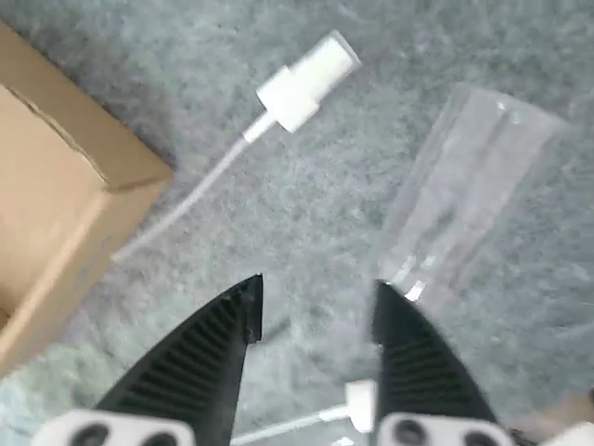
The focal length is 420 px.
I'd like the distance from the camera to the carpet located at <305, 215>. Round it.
21 cm

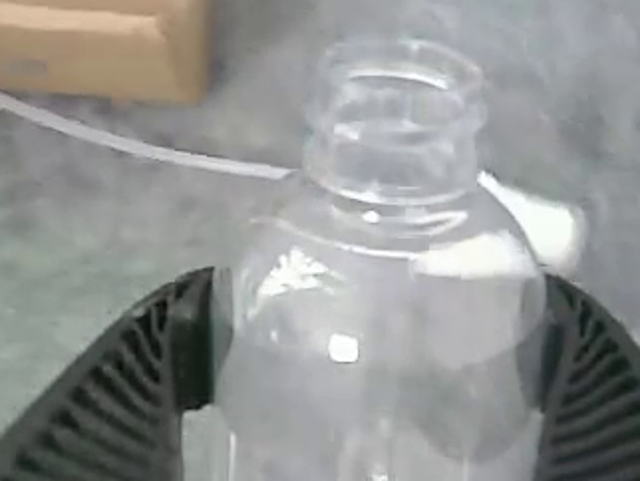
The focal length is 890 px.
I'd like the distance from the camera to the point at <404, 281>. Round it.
13 cm

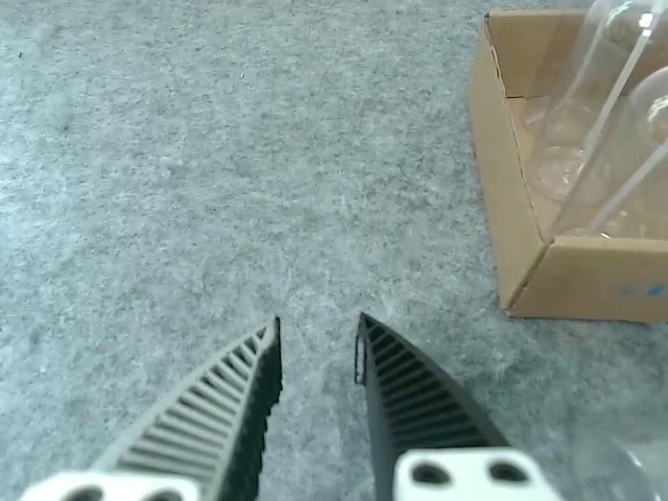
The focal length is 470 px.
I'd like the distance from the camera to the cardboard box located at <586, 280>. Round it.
18 cm

